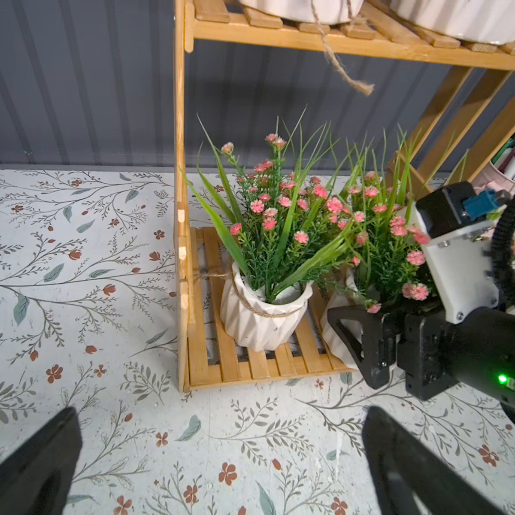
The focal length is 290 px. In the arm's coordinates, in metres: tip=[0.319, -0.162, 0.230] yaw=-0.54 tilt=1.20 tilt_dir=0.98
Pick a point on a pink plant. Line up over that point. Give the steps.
Pink plant: pixel (416, 258)
Going straight down, the gripper lands at: (187, 489)
Offset right in the picture ≈ 0.154 m
Offset up in the picture ≈ 0.117 m
Picture right, in the arm's axes = (cos(yaw), sin(yaw)) = (cos(-0.54), sin(-0.54)) = (0.858, -0.514)
Picture up, in the arm's axes = (-sin(yaw), cos(yaw)) = (0.514, 0.858)
Move = offset right × picture right + offset up × picture up = 0.154 × (0.858, -0.514) + 0.117 × (0.514, 0.858) = (0.192, 0.021) m
Target = tip + move = (0.319, -0.162) + (0.192, 0.021) = (0.511, -0.141) m
Distance to move = √(0.192² + 0.021²) = 0.193 m
Already lined up (within 0.02 m)? 0.193 ≥ 0.02, so no
